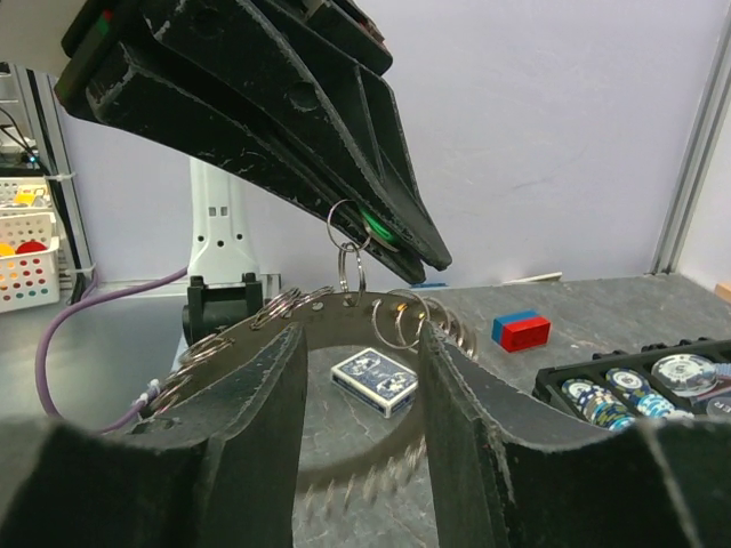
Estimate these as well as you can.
Give the depth of the spot at pixel (392, 494) relative to the camera.
Answer: Approx. 433mm.
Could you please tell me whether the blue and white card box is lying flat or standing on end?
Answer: Lying flat
For the spot at pixel (376, 225) and the blue card box at pixel (375, 381), whose distance to the camera is larger?
Answer: The blue card box.
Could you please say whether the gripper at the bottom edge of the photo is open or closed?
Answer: The gripper is open, with a gap between its two fingers.
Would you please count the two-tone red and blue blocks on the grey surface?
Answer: There is one red and blue block.
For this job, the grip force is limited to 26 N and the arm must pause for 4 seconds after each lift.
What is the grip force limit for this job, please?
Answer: 26 N
